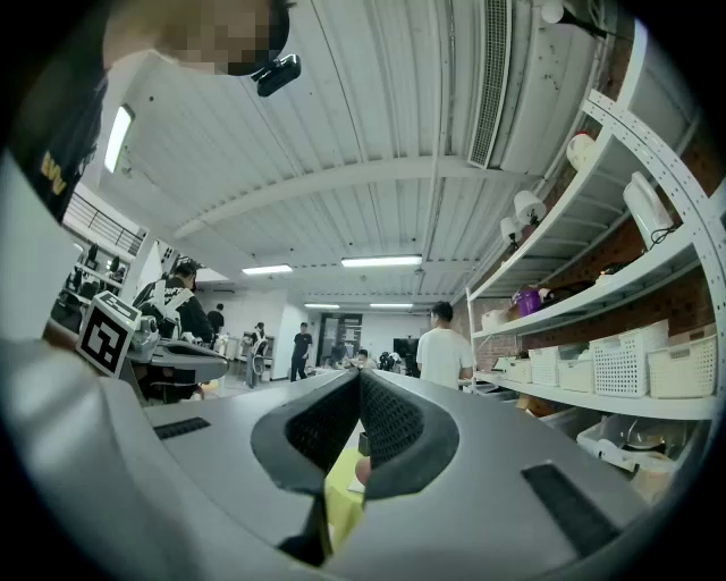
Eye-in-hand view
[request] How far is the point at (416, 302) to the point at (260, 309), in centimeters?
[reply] About 481.6 centimeters
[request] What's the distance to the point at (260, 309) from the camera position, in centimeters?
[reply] About 484.4 centimeters
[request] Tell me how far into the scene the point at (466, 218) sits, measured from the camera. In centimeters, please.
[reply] About 203.2 centimeters
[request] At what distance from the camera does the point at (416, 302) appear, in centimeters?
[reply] About 501.2 centimeters
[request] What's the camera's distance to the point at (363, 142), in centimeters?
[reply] About 128.9 centimeters
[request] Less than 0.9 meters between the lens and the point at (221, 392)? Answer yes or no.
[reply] No
